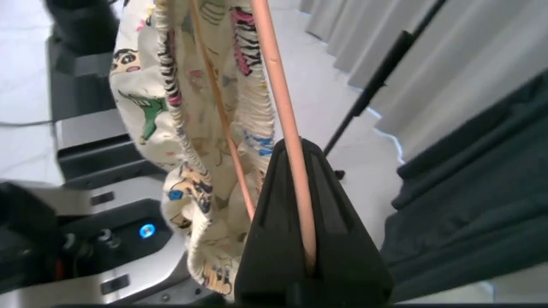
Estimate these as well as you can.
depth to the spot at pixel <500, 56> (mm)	1056
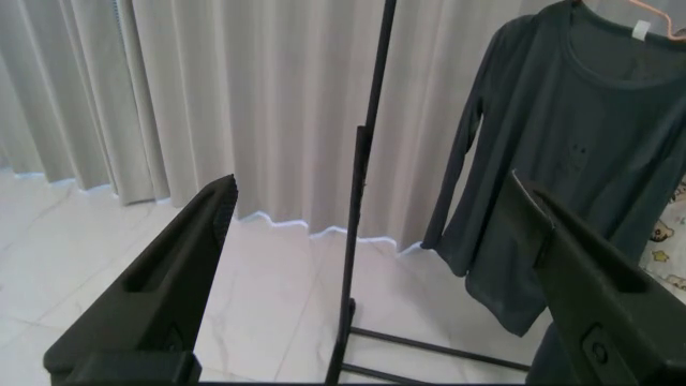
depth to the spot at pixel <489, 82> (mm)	778
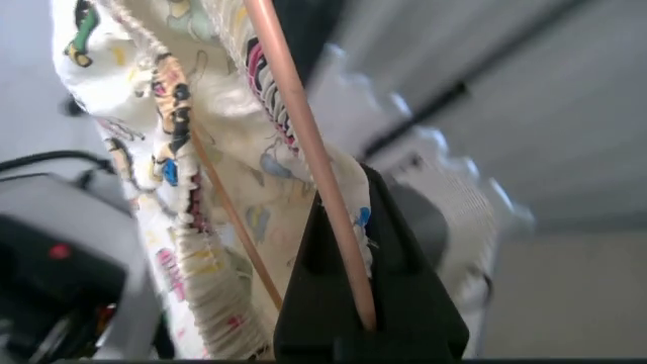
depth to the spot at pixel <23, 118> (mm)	880
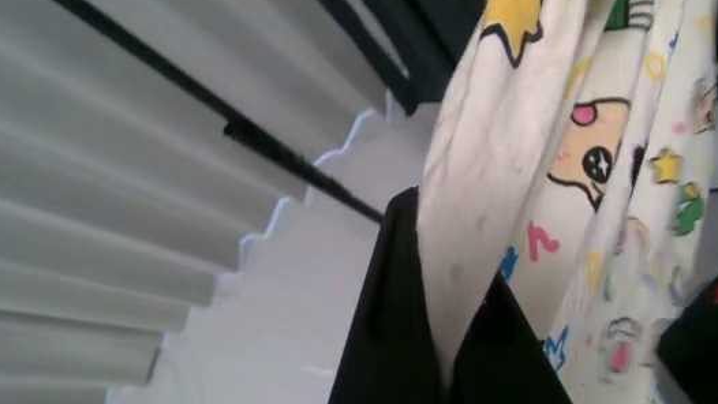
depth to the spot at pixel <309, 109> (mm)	1467
